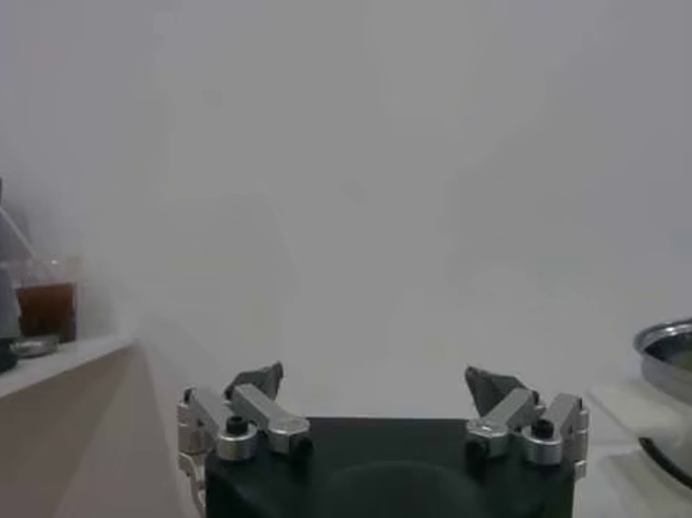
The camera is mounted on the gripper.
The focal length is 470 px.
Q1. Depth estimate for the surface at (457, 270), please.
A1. Its depth is about 0.674 m.

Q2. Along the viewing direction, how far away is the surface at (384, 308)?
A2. Close to 0.687 m.

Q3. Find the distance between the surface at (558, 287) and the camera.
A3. Depth: 0.660 m.

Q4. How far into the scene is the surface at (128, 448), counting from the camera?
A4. 0.739 m or so.

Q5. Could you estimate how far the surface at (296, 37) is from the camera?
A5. 0.689 m or so.

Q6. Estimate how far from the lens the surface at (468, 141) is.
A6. I'd estimate 0.667 m.

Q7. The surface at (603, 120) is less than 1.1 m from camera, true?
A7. yep

